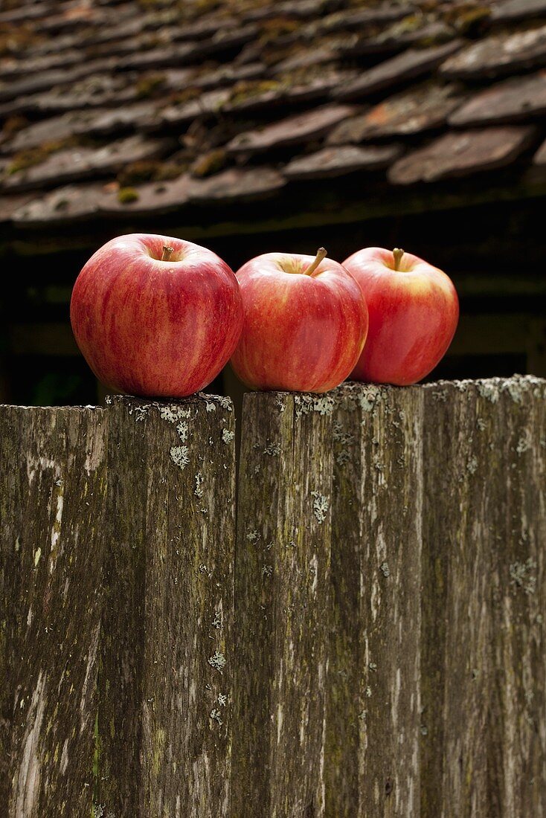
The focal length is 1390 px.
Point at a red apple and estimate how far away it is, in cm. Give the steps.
Location: (155, 315)
Opposite edges: (72, 292), (237, 337)
Span in pixels = sqrt((237 - 72)**2 + (337 - 292)**2) = 171 px
Physical span ~ 7.8 cm
Distance from the camera = focal length * physical span / span in pixels = 1390 * 7.8 / 171 = 63.4 cm
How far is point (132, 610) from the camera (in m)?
0.624
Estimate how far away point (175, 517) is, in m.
0.635
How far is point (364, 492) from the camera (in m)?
0.732
